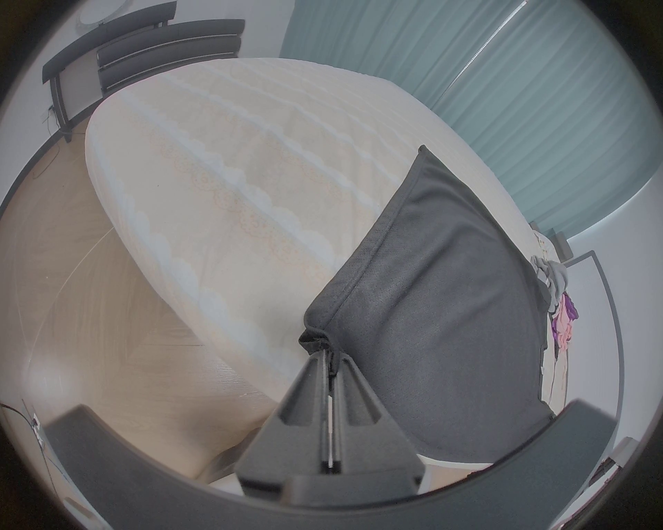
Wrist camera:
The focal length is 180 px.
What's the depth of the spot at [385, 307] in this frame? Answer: 0.126 metres
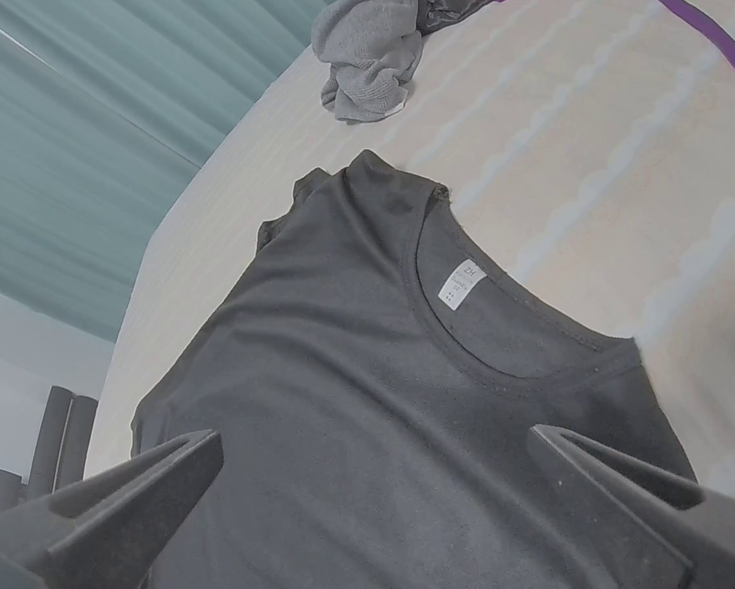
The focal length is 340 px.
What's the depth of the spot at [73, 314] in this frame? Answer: 1.970 metres
